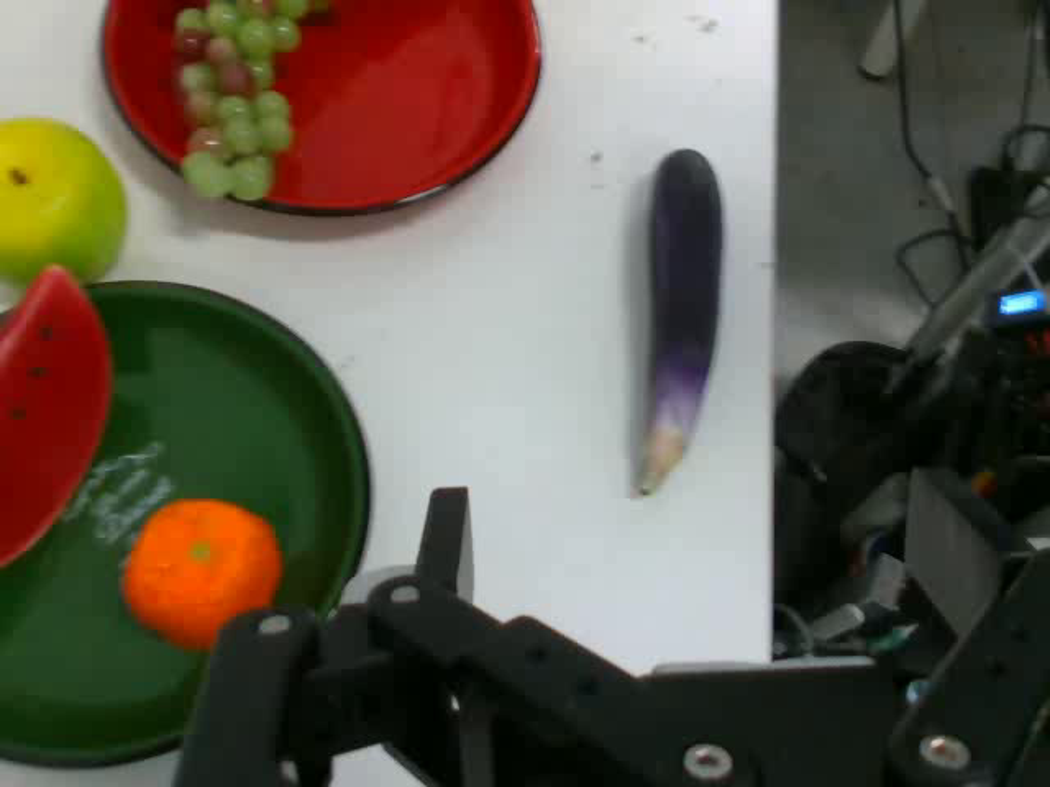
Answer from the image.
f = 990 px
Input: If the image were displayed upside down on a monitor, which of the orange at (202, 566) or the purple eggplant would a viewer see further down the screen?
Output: the purple eggplant
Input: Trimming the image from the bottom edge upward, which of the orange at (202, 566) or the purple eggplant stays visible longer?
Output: the purple eggplant
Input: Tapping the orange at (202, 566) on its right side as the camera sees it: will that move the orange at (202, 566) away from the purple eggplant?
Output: yes
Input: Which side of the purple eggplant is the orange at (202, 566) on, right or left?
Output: left
